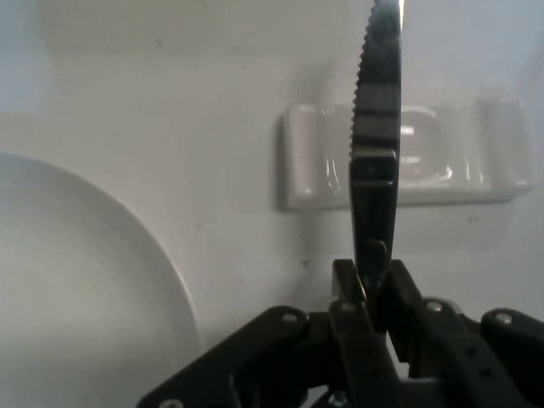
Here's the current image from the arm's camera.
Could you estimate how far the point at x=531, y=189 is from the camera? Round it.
around 9 in
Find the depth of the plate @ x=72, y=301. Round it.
around 9 in
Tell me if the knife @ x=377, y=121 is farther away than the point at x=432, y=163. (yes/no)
no
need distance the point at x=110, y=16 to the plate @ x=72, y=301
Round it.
around 5 in
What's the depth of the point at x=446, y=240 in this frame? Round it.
around 9 in
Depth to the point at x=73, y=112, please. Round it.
around 9 in
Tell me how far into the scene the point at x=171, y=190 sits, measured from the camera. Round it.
around 9 in
